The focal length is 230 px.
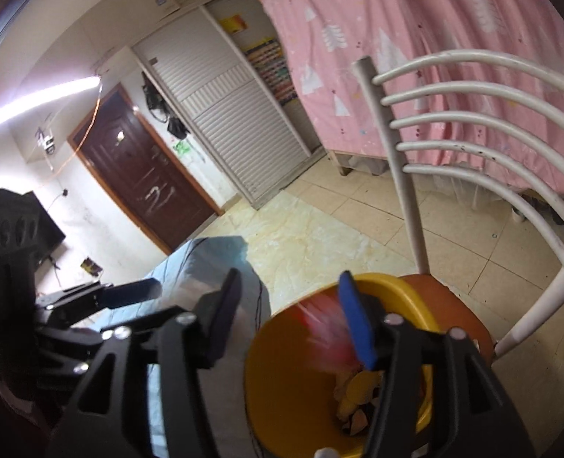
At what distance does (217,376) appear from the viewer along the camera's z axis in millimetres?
203

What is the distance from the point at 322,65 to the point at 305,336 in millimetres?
1328

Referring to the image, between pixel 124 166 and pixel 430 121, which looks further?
pixel 124 166

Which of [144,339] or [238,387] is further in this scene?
[238,387]

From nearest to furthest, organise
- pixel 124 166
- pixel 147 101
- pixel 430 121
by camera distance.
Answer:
pixel 430 121 → pixel 147 101 → pixel 124 166

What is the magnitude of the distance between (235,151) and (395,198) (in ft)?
4.470

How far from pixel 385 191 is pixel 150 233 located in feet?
8.150

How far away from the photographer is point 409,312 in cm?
20.1

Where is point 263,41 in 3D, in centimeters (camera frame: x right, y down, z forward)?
(-19.7, -176.9, 159.4)

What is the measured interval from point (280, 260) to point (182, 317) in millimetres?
1388

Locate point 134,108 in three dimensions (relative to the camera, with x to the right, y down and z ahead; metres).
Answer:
(-1.621, -1.286, 1.818)

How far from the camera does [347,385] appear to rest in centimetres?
32.9

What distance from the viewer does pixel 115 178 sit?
80.51 inches

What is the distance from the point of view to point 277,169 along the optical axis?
2095 millimetres

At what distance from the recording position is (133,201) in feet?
7.290

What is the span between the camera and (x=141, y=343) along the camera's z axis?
0.213ft

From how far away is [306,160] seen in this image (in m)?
2.159
